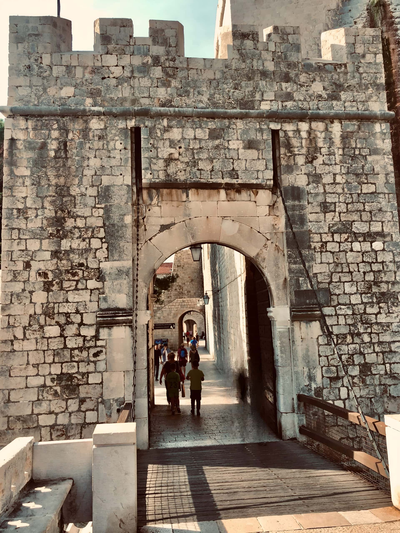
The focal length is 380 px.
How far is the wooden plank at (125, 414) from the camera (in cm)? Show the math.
Opposite edges: (130, 402), (121, 422)
Actual size: about 25.1 cm
Apparent size = sqrt((130 - 121)^2 + (422 - 402)^2) = 22 px
Distance from the camera = focal length * actual size / apparent size = 380 * 25.1 / 22 = 433.5 cm
